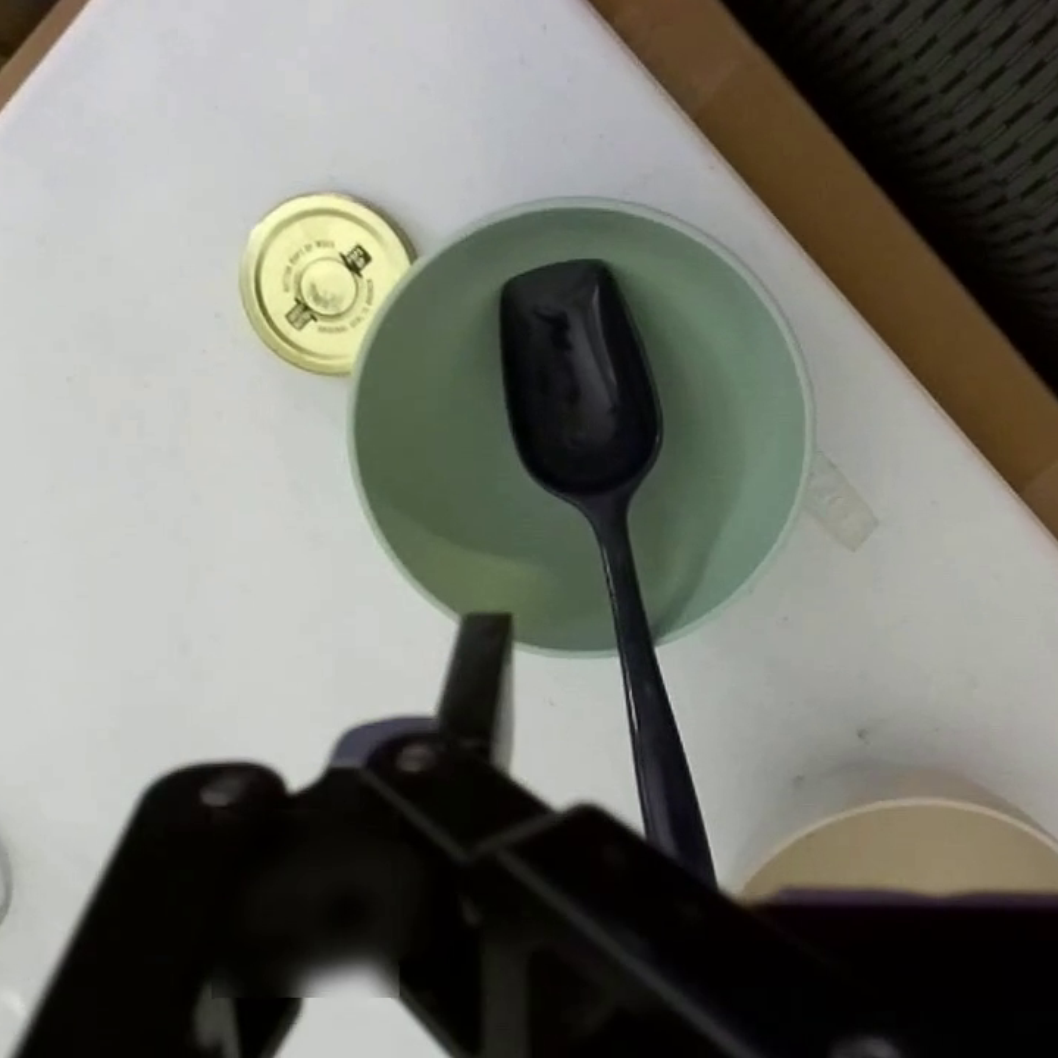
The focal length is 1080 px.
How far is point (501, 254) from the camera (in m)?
0.360
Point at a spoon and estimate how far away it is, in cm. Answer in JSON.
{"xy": [578, 384], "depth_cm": 37.2}
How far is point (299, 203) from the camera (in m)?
0.397
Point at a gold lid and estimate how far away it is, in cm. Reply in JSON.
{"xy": [329, 254], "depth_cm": 40.2}
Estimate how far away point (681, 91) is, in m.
0.424
